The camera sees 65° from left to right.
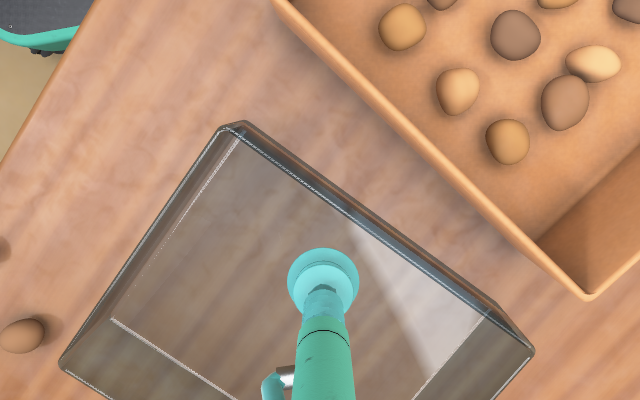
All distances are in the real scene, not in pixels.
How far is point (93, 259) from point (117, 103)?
199 millimetres

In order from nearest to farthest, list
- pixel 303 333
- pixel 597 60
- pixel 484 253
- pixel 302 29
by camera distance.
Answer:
1. pixel 303 333
2. pixel 302 29
3. pixel 597 60
4. pixel 484 253

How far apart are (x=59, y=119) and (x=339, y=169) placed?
1.116 feet

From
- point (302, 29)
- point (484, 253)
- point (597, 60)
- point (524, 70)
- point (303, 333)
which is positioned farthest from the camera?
point (484, 253)

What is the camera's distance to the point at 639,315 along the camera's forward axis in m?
0.641

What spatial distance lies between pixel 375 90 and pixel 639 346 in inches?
20.12

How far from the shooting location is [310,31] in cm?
42.4

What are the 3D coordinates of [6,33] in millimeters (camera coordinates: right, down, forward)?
(-627, -333, 1003)

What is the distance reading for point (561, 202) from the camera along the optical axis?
60.5 centimetres

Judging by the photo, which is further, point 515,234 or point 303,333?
point 515,234

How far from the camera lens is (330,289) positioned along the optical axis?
206mm

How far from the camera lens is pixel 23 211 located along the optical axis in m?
0.622

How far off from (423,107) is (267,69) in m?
0.187

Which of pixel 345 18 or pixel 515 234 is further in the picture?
pixel 345 18

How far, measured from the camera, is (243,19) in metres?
0.575

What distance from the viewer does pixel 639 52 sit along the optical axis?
570mm

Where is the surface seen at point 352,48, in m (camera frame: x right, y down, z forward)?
(0.037, -0.173, 0.572)

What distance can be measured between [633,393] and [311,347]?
2.268ft

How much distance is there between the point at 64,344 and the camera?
2.156ft

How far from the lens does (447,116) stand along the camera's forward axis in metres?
0.586

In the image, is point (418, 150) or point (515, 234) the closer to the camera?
point (515, 234)

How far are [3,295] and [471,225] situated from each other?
60.1 centimetres

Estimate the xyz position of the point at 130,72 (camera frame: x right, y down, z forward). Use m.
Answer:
(-0.222, -0.149, 0.588)
